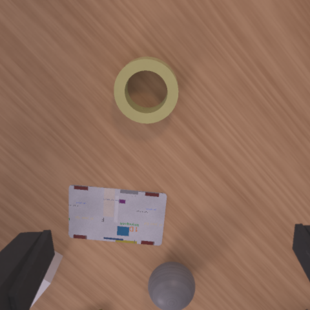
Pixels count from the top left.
Q1. What is the distance between the camera and the ball at 171,286?
[A] 64.8 cm
[B] 15.0 cm
[C] 31.2 cm
A1. [C]

Q2. Please report the distance between the lens and the point at 268,79.
[A] 57.1 cm
[B] 28.6 cm
[C] 228.3 cm
[D] 114.2 cm
A2. [B]

Q3. Is the point at 102,154 less than 10 cm from the camera?
[A] No
[B] Yes
A3. [A]

Q4. Compute the depth of the card at 116,214 in camera coordinates.
[A] 57.5 cm
[B] 33.2 cm
A4. [B]

Q5. Please report the distance between the lens and the point at 11,20.
[A] 13.7 cm
[B] 6.7 cm
[C] 3.3 cm
[D] 27.9 cm
A5. [D]

